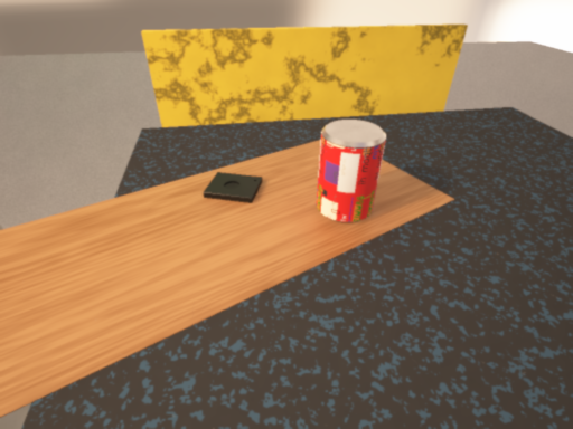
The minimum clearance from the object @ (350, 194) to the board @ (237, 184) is 3.4 in.
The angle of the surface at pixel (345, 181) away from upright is 0 degrees.
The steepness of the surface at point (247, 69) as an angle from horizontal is 90 degrees.
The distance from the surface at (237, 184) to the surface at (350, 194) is 6.8 in.
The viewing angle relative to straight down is 53 degrees.
